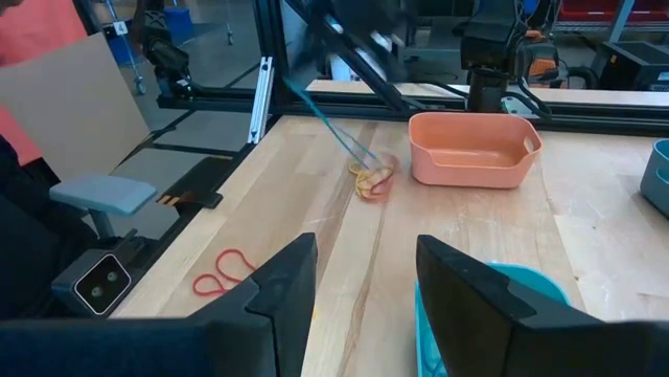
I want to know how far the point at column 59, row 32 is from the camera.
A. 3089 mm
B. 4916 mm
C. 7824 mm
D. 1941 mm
D
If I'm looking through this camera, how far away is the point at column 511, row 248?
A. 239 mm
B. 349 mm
B
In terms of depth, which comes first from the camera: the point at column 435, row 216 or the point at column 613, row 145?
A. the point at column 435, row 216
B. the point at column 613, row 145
A
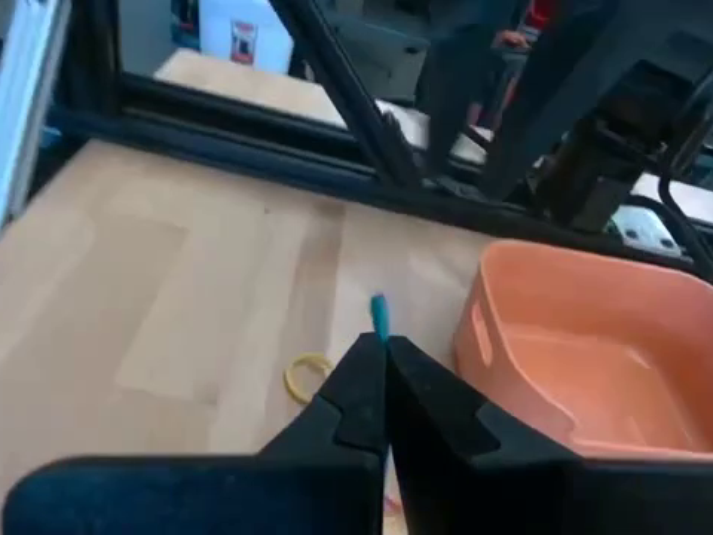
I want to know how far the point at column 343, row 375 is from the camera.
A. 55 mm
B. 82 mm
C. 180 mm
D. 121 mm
B
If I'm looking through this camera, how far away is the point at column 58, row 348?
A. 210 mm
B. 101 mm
A
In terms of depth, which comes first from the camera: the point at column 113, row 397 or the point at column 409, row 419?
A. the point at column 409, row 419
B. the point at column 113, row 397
A
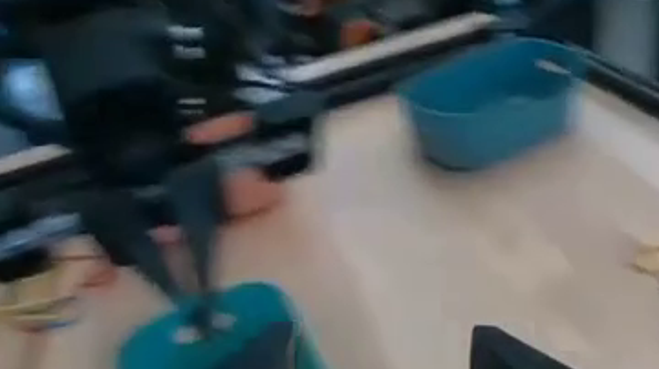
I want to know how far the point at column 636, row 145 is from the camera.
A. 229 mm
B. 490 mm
B
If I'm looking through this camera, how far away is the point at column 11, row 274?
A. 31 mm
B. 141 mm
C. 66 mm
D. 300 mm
D
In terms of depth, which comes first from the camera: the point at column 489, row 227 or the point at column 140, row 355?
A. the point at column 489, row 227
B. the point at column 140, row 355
B
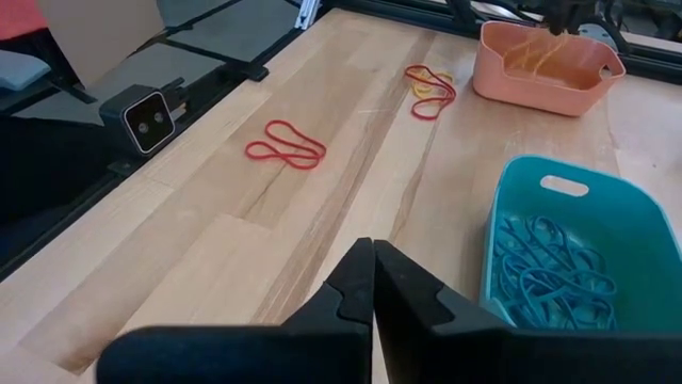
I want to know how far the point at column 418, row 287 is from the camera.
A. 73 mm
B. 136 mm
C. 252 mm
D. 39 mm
A
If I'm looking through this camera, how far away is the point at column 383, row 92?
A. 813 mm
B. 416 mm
B
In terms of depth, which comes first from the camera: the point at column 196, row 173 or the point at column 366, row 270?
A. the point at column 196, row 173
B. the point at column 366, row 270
B
